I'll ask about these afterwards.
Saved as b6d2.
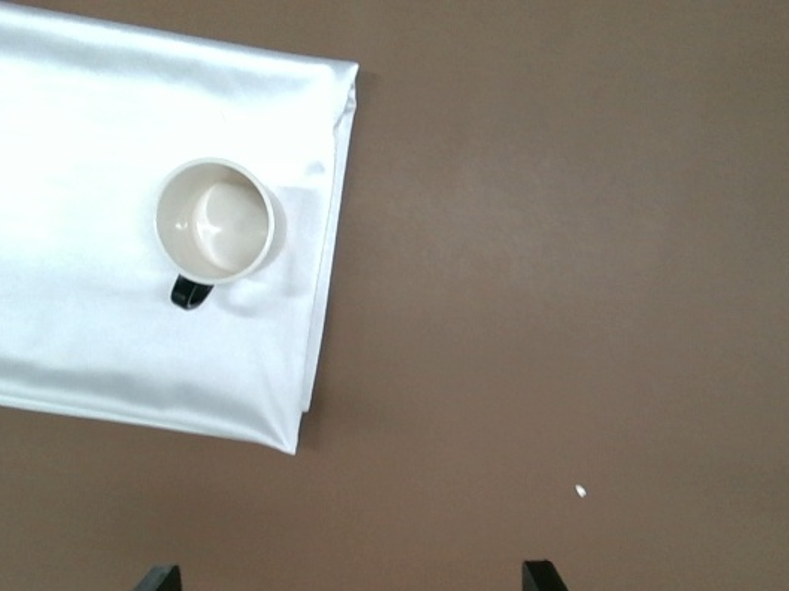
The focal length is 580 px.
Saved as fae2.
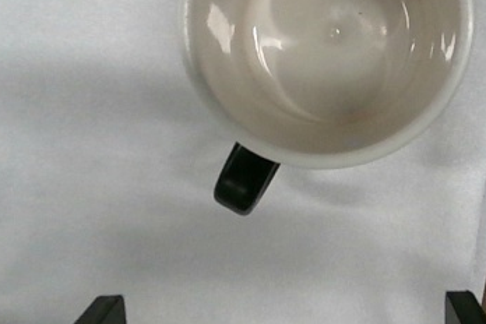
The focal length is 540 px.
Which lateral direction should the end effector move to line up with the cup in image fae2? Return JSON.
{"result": "right"}
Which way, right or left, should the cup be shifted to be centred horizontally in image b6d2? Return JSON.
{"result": "right"}
